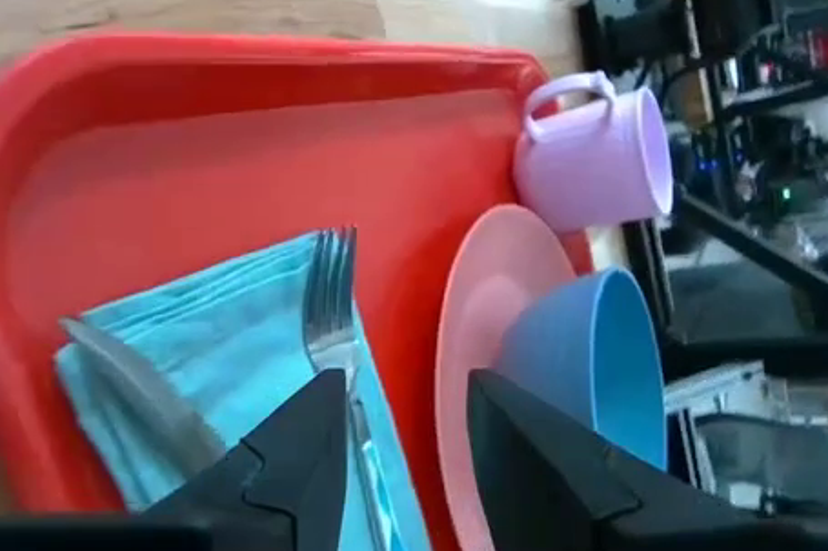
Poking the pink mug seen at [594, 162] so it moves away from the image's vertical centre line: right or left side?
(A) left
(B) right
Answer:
A
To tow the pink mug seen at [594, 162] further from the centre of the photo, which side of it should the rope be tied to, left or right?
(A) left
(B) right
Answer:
B
